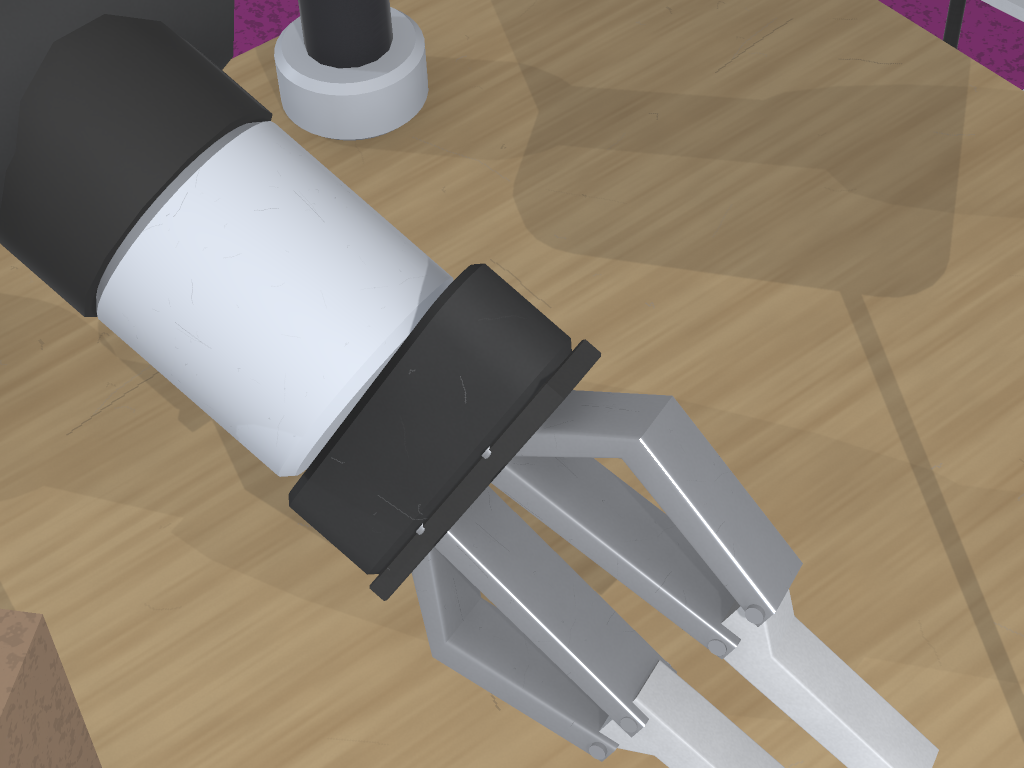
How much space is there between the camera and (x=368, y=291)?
0.425 m

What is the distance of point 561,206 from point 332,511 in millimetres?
403

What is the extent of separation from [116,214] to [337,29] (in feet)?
1.448

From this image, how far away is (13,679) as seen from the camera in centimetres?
53.7

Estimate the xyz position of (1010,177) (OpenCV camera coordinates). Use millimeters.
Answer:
(233, -96, 848)

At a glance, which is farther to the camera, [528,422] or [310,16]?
[310,16]

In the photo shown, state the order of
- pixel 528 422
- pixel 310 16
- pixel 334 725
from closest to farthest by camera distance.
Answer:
pixel 528 422
pixel 334 725
pixel 310 16

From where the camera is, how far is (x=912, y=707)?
65.9 cm

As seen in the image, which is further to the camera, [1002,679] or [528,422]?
[1002,679]

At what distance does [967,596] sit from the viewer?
0.691 metres

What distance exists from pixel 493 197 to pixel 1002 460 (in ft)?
0.868

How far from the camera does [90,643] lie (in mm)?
689

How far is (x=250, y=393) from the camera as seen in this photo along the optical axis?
1.402 ft

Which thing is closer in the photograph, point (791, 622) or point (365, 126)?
point (791, 622)

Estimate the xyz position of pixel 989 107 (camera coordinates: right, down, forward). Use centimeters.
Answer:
(23.2, -13.4, 88.2)

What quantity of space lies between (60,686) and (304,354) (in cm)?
20.6

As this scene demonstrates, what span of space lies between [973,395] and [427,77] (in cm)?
31.4

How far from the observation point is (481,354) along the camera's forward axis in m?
0.419

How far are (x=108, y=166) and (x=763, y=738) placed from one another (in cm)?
34.5

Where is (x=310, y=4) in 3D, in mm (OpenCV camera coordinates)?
(-93, -175, 840)

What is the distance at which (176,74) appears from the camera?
0.432 m

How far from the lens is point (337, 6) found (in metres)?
0.835

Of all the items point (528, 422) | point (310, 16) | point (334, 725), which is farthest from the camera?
point (310, 16)
